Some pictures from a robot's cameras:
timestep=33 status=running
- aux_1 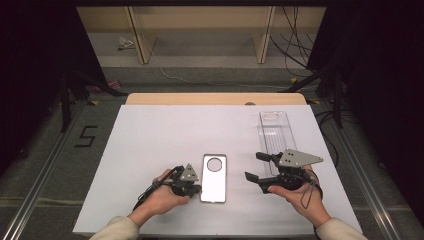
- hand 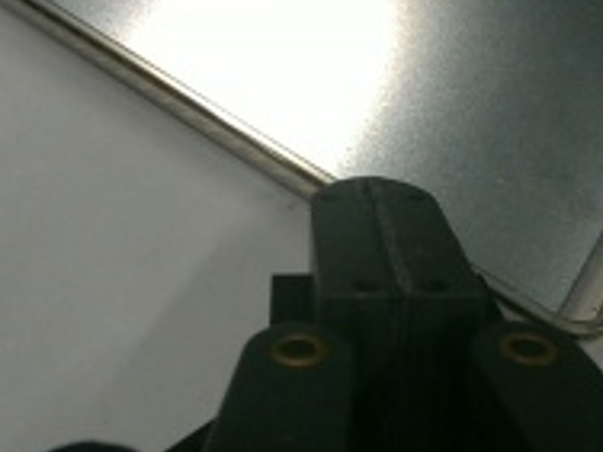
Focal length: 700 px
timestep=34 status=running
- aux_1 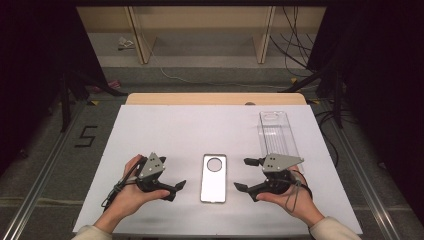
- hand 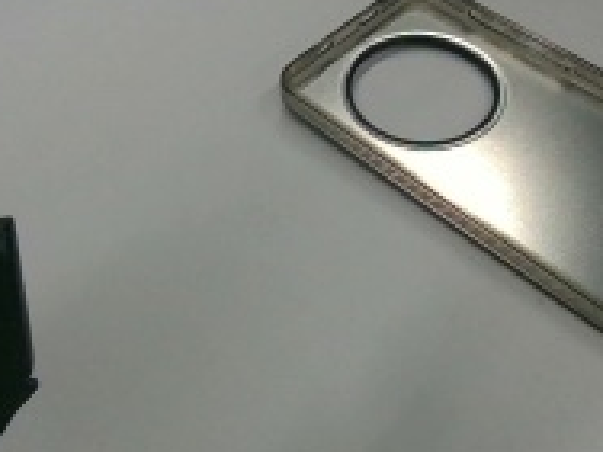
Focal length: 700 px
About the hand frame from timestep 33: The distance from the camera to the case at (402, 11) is 13.4 cm.
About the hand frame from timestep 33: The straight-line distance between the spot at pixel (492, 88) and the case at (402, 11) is 2.3 cm.
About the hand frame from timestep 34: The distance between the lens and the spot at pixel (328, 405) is 18.2 cm.
